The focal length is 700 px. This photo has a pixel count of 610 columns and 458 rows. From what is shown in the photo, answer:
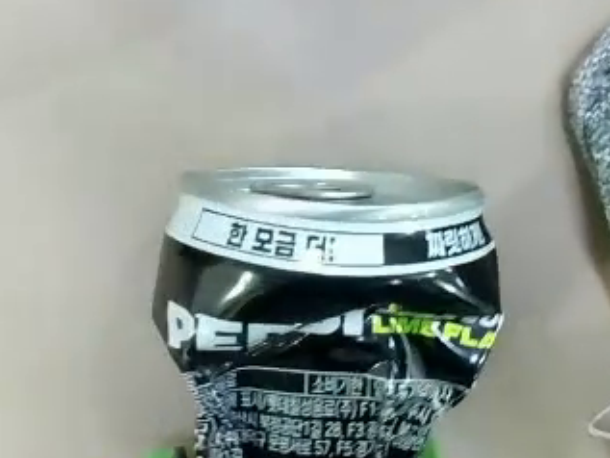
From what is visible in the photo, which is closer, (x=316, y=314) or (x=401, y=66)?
(x=316, y=314)

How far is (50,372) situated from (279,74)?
0.085 m

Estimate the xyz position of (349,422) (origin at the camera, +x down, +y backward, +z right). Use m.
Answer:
(0.029, -0.102, 0.007)

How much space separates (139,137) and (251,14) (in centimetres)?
3.5

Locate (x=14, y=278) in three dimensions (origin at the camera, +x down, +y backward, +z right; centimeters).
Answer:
(1.0, -14.8, -6.5)

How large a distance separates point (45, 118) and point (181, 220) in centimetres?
6.1

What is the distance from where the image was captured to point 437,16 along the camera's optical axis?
0.145 metres

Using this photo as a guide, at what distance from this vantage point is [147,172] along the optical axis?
0.146 m

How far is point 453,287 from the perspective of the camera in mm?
98

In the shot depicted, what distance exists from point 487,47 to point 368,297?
7.8cm

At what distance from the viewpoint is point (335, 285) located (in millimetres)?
95

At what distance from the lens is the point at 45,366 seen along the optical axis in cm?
15.1

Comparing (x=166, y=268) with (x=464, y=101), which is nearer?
(x=166, y=268)

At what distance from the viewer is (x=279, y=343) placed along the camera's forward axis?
9.6cm

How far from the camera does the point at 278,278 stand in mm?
94

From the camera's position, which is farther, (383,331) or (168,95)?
(168,95)

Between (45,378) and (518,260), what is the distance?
113 millimetres

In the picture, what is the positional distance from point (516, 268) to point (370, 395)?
69 millimetres

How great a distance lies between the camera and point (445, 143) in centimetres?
15.0

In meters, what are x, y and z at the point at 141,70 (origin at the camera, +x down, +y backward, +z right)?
(-0.034, -0.143, -0.034)

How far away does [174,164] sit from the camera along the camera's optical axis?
5.76 inches
